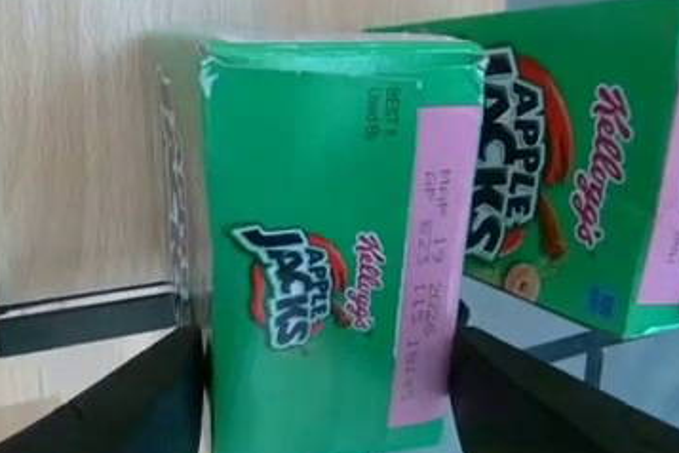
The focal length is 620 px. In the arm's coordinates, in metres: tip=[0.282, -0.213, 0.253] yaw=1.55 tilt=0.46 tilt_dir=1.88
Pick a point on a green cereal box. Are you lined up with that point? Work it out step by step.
Green cereal box: pixel (322, 246)
Going straight down, the gripper lands at: (331, 353)
Offset right in the picture ≈ -0.008 m
Offset up in the picture ≈ 0.023 m
Picture right, in the arm's axes = (cos(yaw), sin(yaw)) = (cos(1.55), sin(1.55)) = (0.021, 1.000)
Picture up, in the arm's axes = (-sin(yaw), cos(yaw)) = (-1.000, 0.021)
Move = offset right × picture right + offset up × picture up = -0.008 × (0.021, 1.000) + 0.023 × (-1.000, 0.021) = (-0.023, -0.008) m
New position = tip + move = (0.282, -0.213) + (-0.023, -0.008) = (0.259, -0.221) m
Length of the move = √((-0.023)² + (-0.008)²) = 0.024 m
Lined up (within 0.02 m)? 0.024 ≥ 0.02, so no
